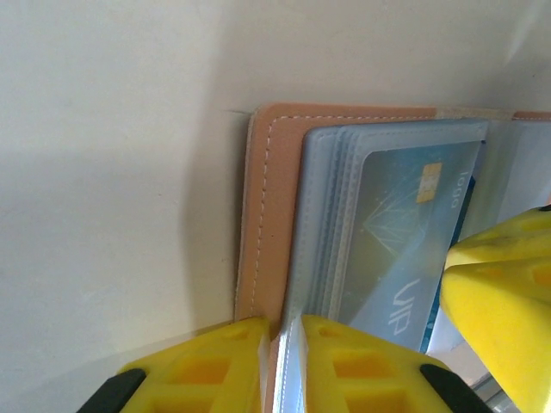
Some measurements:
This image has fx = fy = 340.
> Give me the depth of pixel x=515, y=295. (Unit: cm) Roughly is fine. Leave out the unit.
8
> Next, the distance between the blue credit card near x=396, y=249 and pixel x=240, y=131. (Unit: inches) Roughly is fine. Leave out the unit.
2
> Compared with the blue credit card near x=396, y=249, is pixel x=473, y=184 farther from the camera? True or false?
true
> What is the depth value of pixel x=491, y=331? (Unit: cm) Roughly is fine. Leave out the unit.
9
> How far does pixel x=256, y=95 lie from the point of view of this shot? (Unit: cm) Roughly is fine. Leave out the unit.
7
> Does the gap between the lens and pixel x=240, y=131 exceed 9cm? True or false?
false
